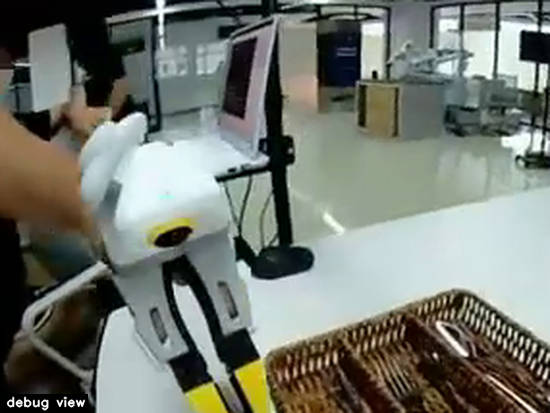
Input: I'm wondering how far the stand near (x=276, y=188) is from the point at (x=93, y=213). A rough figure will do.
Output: Roughly 27 inches
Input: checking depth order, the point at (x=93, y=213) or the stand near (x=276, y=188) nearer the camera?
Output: The point at (x=93, y=213)
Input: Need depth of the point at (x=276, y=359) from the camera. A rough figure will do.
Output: Roughly 15 inches
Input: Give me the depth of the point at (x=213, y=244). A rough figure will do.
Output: Roughly 10 inches
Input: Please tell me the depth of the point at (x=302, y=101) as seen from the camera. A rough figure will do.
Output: Roughly 251 inches
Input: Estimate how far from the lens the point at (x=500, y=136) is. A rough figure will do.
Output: Roughly 189 inches
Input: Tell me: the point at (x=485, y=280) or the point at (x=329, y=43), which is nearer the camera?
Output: The point at (x=485, y=280)
